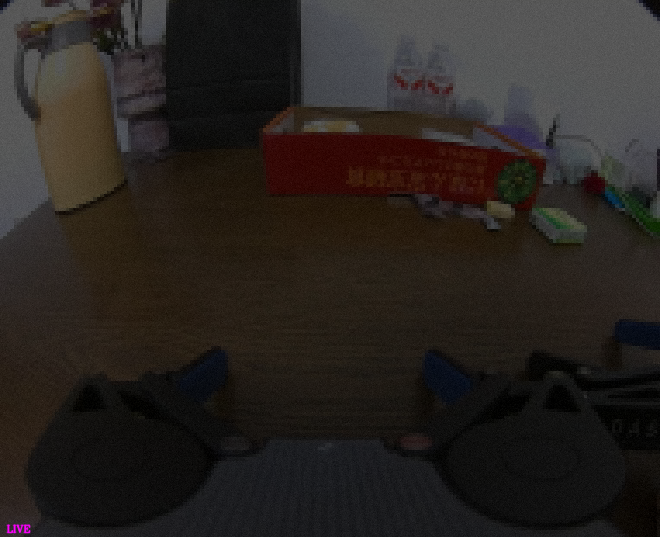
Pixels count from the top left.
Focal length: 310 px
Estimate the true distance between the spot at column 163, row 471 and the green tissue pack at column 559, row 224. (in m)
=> 0.357 m
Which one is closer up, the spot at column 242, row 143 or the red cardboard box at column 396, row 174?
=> The red cardboard box at column 396, row 174
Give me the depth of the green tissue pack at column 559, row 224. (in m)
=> 0.254 m
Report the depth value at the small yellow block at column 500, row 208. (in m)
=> 0.293 m
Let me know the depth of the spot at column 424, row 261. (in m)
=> 0.227 m
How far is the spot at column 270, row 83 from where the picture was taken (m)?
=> 0.437 m
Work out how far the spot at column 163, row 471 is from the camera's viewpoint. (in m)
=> 0.045 m
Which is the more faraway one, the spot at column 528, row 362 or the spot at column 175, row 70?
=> The spot at column 175, row 70
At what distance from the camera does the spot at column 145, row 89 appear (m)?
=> 0.432 m
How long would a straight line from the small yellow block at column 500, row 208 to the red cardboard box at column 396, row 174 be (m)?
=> 0.122 m
